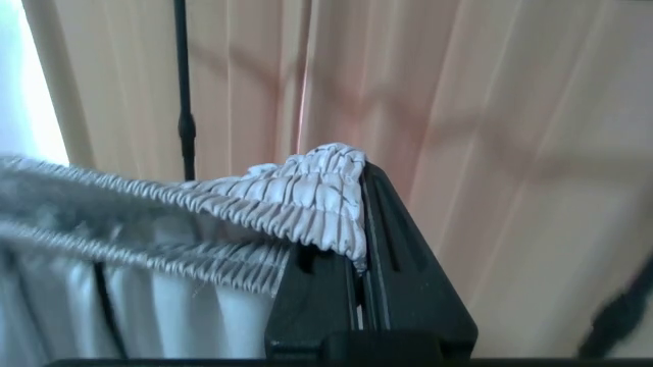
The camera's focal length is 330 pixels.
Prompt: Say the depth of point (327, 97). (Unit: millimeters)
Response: 668 millimeters.

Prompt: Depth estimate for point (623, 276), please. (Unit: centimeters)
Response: 60.2 centimeters.

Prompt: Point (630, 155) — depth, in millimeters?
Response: 519 millimeters.

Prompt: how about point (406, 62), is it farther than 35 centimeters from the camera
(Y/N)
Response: Y.

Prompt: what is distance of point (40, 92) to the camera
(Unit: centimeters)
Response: 105.5 centimeters.

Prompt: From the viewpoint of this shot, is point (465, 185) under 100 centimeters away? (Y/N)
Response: Y.

